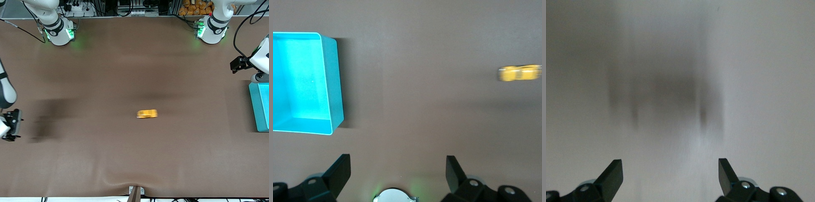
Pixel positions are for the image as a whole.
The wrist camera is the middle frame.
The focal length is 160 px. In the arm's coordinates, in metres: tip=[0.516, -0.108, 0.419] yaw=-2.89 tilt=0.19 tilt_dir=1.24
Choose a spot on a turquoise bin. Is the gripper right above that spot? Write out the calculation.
Turquoise bin: pixel (331, 84)
Going straight down, the gripper lands at: (418, 91)
Offset right in the image ~ -0.276 m
Offset up in the image ~ 0.035 m
Image right, in the arm's axes = (cos(yaw), sin(yaw)) = (cos(-2.89), sin(-2.89)) = (-0.969, -0.249)
Image up, in the arm's axes = (-sin(yaw), cos(yaw)) = (0.249, -0.969)
Move = offset right * image right + offset up * image up = -0.276 * (-0.969, -0.249) + 0.035 * (0.249, -0.969) = (0.276, 0.035) m
New position = tip + move = (0.516, -0.108) + (0.276, 0.035) = (0.792, -0.073) m
Length of the move = sqrt(0.276**2 + 0.035**2) = 0.278 m
Lined up (within 0.02 m)? 0.278 >= 0.02, so no
